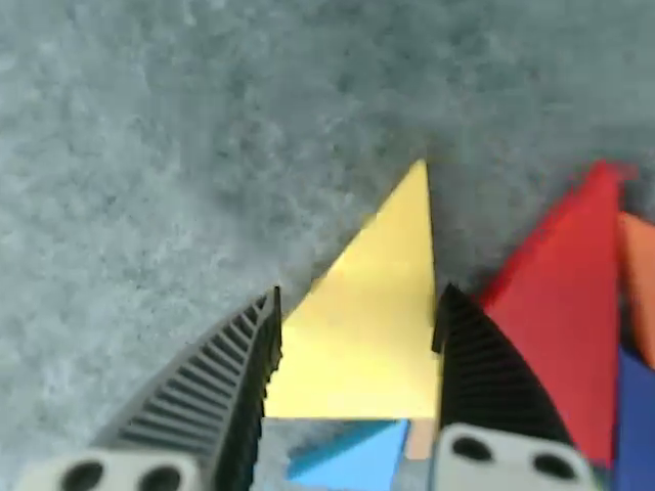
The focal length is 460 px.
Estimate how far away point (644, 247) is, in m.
0.12
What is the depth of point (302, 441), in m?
0.15
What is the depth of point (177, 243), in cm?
13.2
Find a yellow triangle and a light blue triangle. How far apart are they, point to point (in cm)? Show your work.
Yellow triangle: pixel (358, 357), depth ≈ 13.3 cm
Light blue triangle: pixel (360, 460), depth ≈ 14.7 cm
Difference across the image ≈ 3.6 cm
Depth difference = 14.7 − 13.3 = 1.4 cm
Distance = √(difference across the image² + depth difference²) = √(3.6² + 1.4²) = 3.9 cm
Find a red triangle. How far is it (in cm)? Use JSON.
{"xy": [551, 301], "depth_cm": 12.8}
